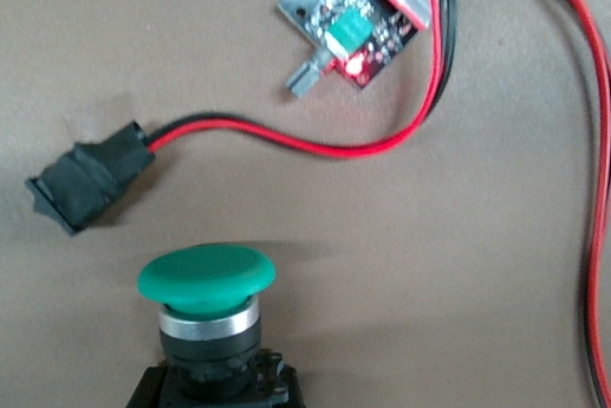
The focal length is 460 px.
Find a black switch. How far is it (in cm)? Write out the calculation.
Pixel: (95, 180)
Opposite edges: (44, 213), (146, 135)
Apparent size = √((146 - 44)² + (213 - 135)²) = 128 px
Actual size ≈ 3.8 cm
Depth = focal length × actual size / apparent size = 460 × 3.8 / 128 = 13.7 cm
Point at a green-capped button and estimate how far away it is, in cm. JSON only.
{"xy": [208, 279], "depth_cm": 12.2}
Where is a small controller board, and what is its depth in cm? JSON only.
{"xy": [365, 2], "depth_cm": 12.5}
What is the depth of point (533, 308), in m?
0.147
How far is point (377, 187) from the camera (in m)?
0.142
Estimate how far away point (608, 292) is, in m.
0.145
